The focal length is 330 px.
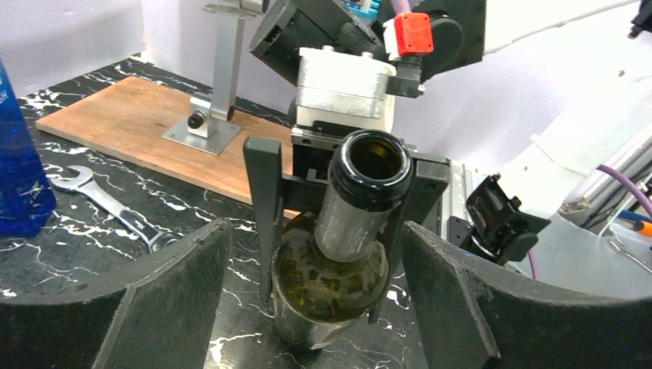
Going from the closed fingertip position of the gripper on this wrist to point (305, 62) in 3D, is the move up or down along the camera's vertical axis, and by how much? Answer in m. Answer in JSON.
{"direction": "up", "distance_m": 0.076}

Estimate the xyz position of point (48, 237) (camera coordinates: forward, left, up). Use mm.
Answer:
(382, 316, -58)

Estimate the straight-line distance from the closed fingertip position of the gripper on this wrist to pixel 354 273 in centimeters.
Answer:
5.7

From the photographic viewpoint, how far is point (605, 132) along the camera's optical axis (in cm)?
32.3

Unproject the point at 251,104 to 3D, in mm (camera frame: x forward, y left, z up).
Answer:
(723, 150, 182)

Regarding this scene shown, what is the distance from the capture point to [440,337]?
102 millimetres

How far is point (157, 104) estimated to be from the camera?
2.034 feet

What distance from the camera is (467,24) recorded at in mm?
230

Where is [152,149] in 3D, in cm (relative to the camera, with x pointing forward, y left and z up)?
(52.1, 26.4, 6.0)

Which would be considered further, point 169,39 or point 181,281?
point 169,39

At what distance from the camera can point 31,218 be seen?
370 mm

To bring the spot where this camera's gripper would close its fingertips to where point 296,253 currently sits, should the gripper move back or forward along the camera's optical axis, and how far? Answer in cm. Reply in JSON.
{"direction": "forward", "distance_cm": 5.4}

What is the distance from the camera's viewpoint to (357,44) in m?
0.240

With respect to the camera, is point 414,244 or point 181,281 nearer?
point 181,281

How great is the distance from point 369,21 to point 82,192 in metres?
0.415

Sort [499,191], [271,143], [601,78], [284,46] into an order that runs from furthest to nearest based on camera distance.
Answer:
1. [499,191]
2. [601,78]
3. [284,46]
4. [271,143]

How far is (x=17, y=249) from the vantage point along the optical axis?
36.2 centimetres

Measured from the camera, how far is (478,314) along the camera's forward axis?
7.8 centimetres

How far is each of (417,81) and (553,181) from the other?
293 mm

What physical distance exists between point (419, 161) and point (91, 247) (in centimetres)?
38.5

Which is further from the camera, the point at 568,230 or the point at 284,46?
the point at 568,230

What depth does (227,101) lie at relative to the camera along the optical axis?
527 mm

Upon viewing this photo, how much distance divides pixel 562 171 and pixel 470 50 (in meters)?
0.205

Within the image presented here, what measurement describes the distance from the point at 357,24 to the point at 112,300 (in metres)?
0.233

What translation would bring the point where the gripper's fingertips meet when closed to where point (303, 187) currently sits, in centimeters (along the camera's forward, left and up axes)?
(8.3, 0.9, 1.8)

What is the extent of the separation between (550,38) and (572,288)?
40.6cm

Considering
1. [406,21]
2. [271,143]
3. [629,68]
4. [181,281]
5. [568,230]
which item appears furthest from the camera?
[568,230]
